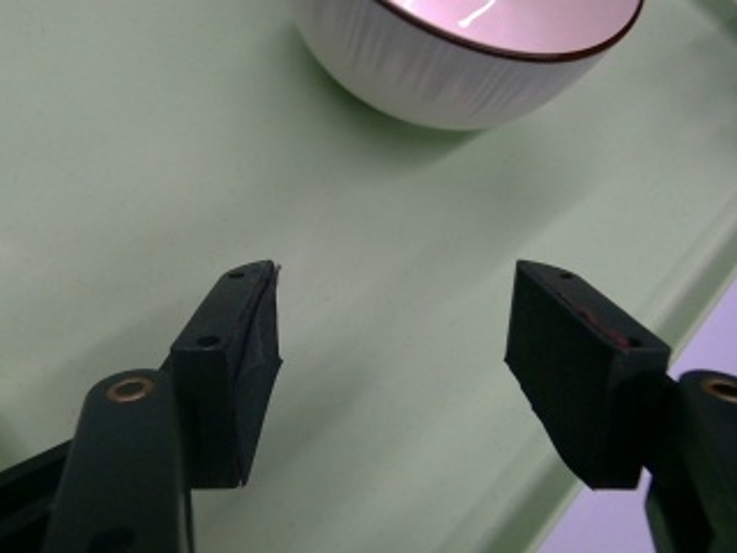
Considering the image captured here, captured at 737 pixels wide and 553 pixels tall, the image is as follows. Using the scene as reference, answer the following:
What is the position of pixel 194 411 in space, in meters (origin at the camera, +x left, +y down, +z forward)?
(0.026, 0.020, 0.072)

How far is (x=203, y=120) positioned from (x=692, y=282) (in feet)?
0.653

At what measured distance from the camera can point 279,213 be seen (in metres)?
0.165

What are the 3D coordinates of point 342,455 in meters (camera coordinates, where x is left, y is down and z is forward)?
(0.008, 0.051, 0.142)

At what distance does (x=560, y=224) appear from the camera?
19.7 cm

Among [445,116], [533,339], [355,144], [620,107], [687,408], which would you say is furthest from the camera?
[620,107]

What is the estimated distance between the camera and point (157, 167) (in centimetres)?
15.8

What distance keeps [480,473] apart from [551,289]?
8.5 centimetres

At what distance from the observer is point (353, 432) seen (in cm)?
14.6

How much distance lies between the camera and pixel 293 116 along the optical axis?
0.591 feet

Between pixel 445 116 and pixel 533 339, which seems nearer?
pixel 533 339

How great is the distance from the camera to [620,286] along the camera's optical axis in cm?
19.5

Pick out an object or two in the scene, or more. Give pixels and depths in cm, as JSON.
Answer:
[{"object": "bowl", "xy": [457, 58], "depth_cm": 13.0}]

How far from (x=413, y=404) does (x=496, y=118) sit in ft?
0.303

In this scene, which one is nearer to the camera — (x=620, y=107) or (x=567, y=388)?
(x=567, y=388)

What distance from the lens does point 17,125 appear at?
0.489ft

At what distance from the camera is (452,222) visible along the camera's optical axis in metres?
0.183

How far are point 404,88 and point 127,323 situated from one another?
10.3 centimetres
